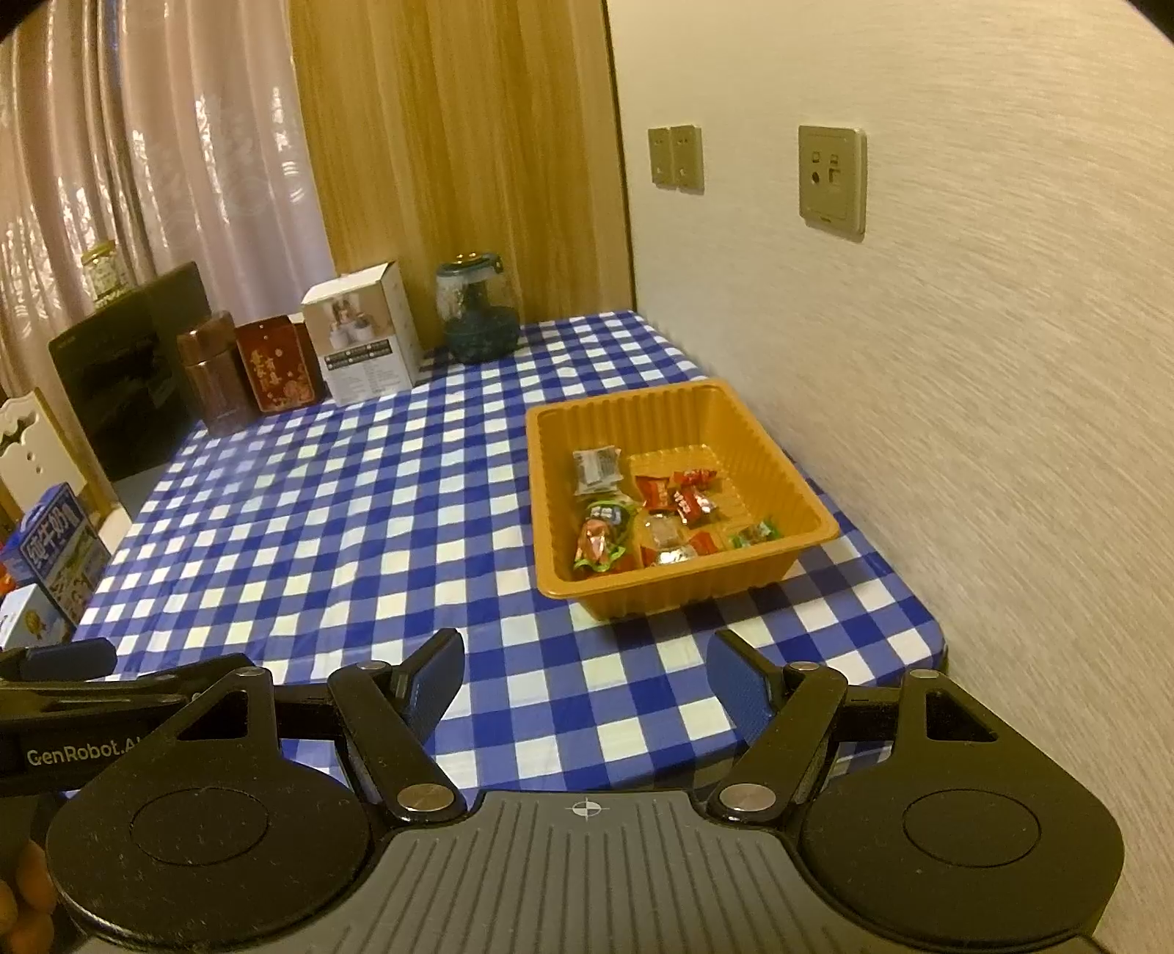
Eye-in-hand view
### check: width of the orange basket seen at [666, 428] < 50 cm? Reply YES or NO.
YES

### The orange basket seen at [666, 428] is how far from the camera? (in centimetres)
Around 57.5 cm

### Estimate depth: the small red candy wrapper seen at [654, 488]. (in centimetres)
Around 50.2 cm

